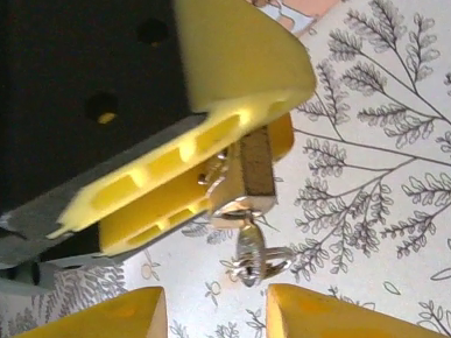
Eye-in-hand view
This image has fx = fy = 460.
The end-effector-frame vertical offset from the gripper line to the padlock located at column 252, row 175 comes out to 0.022m up.
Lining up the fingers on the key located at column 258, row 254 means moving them 0.010m to the right and 0.002m up.
